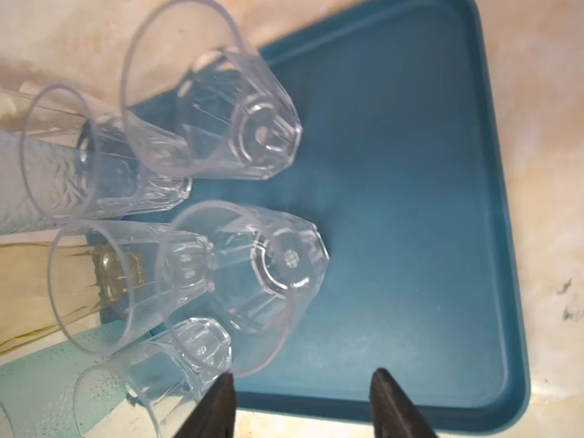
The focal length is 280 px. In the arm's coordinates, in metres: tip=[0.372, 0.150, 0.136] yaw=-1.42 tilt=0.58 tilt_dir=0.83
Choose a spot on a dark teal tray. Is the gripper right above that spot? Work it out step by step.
Dark teal tray: at (393, 177)
Going straight down, the gripper lands at: (366, 300)
Error right in the picture ≈ 0.019 m
Error up in the picture ≈ 0.084 m
Picture right, in the arm's axes = (cos(yaw), sin(yaw)) = (cos(-1.42), sin(-1.42)) = (0.150, -0.989)
Picture up, in the arm's axes = (-sin(yaw), cos(yaw)) = (0.989, 0.150)
Move = error right · picture right + error up · picture up = 0.019 · (0.150, -0.989) + 0.084 · (0.989, 0.150) = (0.086, -0.006) m
New position = tip + move = (0.372, 0.150) + (0.086, -0.006) = (0.458, 0.144) m
Distance to move = √(0.086² + (-0.006)²) = 0.086 m
Lined up (within 0.02 m)? 0.086 ≥ 0.02, so no
